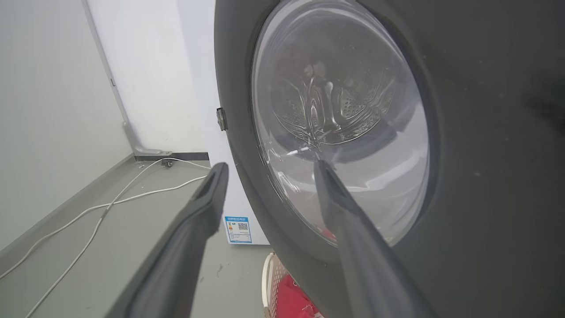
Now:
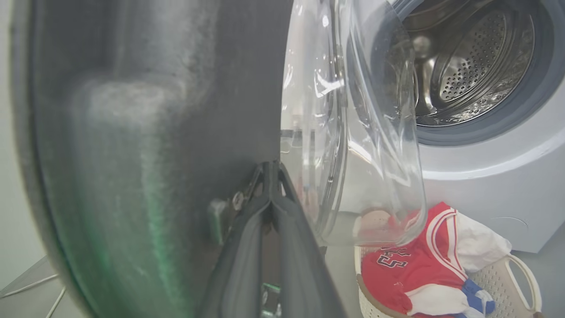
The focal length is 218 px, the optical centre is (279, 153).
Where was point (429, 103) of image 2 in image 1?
[334, 122]
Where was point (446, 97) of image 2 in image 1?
[346, 115]
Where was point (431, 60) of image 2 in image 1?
[330, 82]
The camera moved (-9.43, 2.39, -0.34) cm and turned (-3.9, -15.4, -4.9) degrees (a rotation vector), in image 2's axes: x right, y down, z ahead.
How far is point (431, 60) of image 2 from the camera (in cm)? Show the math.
Match in image 1: (330, 82)
Lens distortion: too large to triangulate
Estimated depth ≈ 70.7 cm
